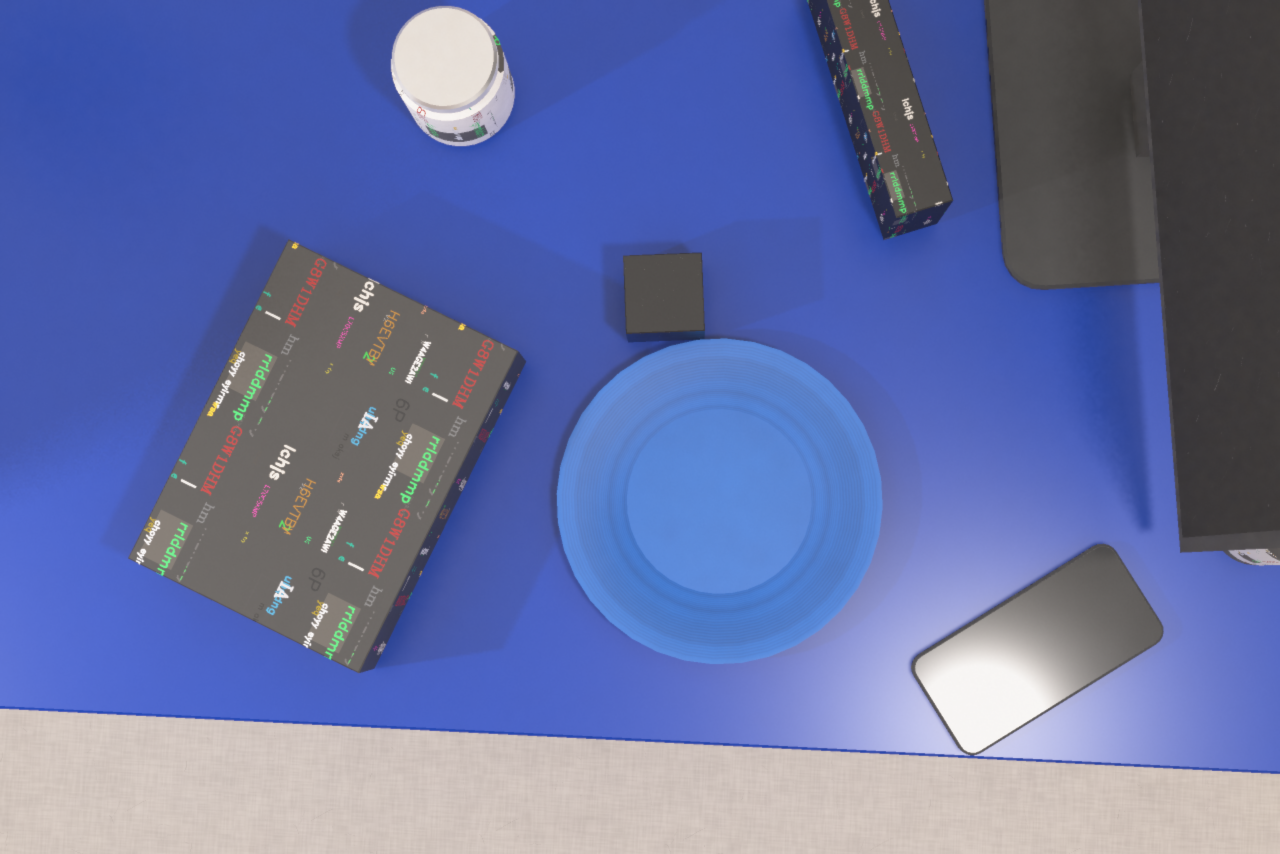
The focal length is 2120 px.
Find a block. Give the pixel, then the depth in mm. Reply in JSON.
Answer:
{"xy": [664, 297], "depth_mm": 1346}

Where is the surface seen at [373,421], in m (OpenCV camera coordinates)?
(-0.167, -0.003, 1.328)

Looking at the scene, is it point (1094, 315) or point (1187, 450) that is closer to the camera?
point (1187, 450)

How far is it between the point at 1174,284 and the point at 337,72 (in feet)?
1.848

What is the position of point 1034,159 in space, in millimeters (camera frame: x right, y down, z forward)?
(259, -175, 1388)

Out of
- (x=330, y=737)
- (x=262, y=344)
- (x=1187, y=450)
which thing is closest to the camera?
(x=1187, y=450)

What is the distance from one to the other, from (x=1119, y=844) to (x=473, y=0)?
1.306 meters

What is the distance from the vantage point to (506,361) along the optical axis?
1.328 meters

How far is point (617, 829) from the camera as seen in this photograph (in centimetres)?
230.3

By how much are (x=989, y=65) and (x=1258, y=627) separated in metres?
0.407

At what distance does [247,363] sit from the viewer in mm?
1332

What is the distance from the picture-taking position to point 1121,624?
4.484 ft

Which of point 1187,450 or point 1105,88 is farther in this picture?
point 1105,88

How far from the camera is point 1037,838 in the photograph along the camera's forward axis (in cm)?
229.2

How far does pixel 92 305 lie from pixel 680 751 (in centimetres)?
108.1

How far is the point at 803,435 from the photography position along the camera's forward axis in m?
1.381

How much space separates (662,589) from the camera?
54.19 inches

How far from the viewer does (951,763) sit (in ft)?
7.544

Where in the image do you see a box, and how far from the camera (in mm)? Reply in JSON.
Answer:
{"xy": [328, 458], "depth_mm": 1327}
